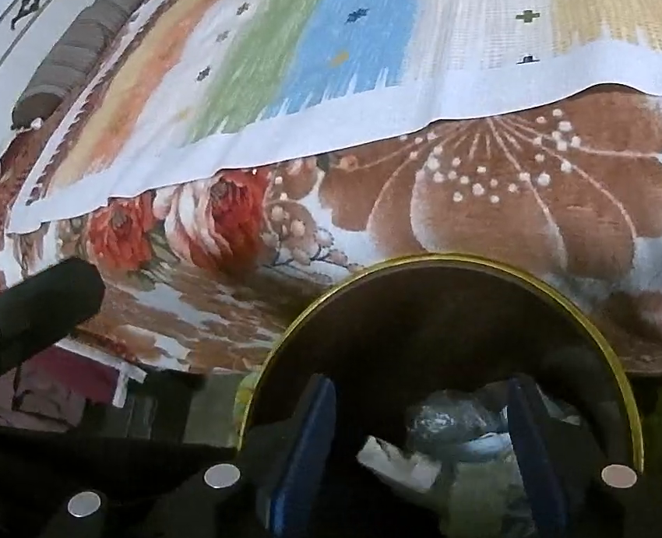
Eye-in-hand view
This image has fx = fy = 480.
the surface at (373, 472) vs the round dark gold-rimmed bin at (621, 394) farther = surface at (373, 472)
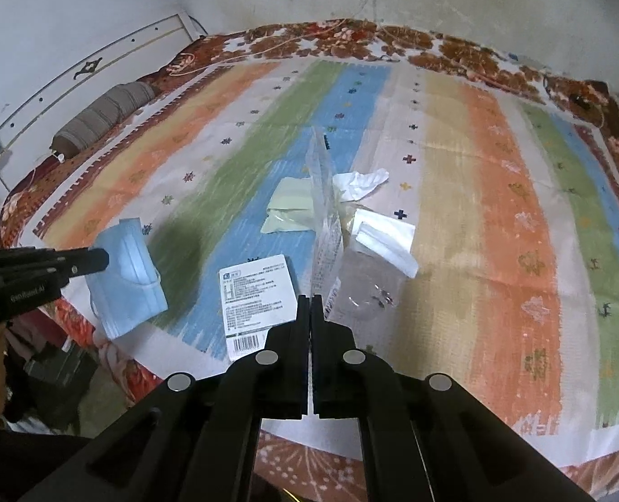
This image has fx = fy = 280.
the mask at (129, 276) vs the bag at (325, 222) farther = mask
